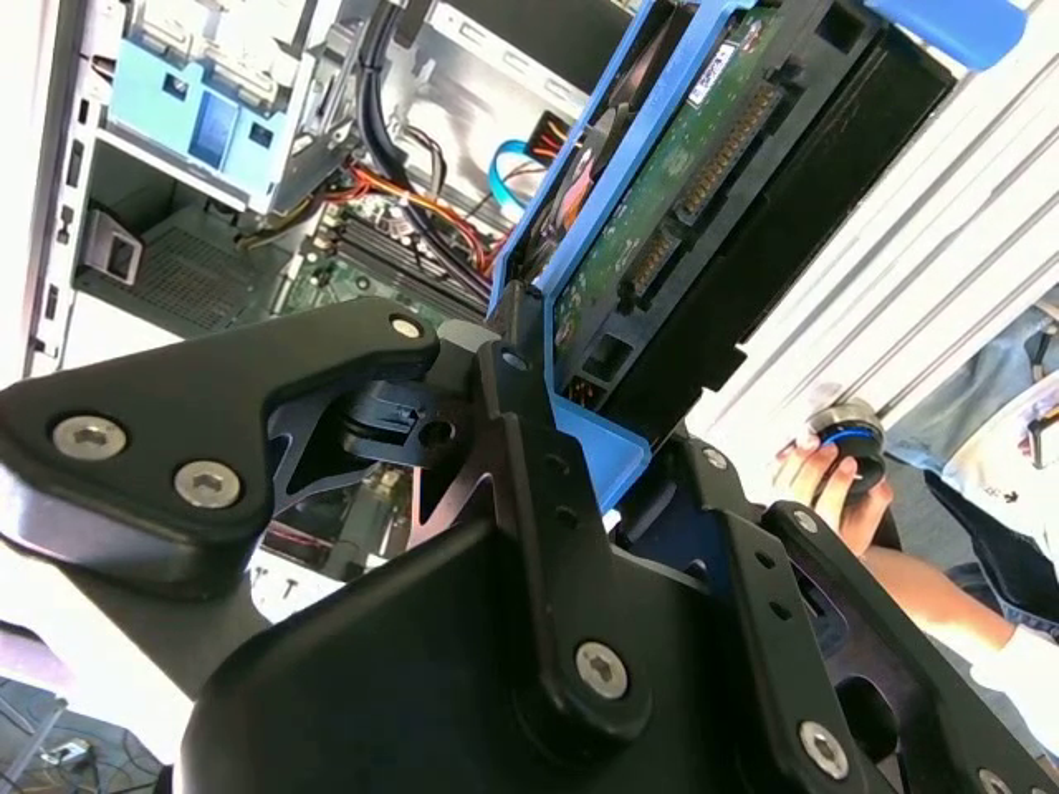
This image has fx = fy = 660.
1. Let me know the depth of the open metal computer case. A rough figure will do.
49 centimetres
